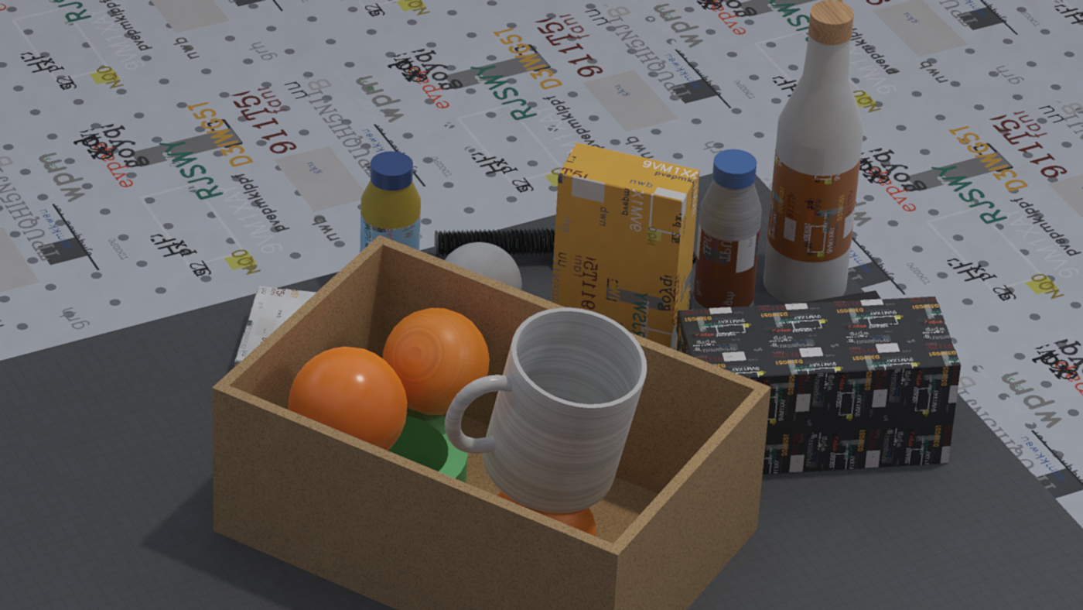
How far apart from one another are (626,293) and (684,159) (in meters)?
1.424

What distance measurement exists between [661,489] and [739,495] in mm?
86

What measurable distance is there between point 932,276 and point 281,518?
1518 millimetres

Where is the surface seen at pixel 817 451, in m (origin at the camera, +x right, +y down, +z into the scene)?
(0.186, 0.099, 2.756)

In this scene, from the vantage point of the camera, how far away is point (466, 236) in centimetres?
292.9

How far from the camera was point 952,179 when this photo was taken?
4188mm

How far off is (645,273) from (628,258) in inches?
0.62

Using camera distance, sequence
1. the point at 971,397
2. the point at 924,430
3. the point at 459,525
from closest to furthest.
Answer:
the point at 459,525, the point at 924,430, the point at 971,397

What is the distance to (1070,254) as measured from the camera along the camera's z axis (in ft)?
13.425

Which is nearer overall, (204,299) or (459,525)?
(459,525)

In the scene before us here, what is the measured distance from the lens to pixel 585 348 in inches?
103.07

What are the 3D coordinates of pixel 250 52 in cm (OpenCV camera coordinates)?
(-30.8, -26.7, 432.1)

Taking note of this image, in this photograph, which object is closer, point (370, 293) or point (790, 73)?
point (370, 293)

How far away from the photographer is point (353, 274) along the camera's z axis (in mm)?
2727

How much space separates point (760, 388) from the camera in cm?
264.2

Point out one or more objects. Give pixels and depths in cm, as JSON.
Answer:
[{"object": "mug", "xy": [557, 409], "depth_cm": 254.2}, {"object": "box", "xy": [839, 378], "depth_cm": 272.0}]

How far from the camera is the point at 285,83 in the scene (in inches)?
168.38

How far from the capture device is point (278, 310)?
9.324ft
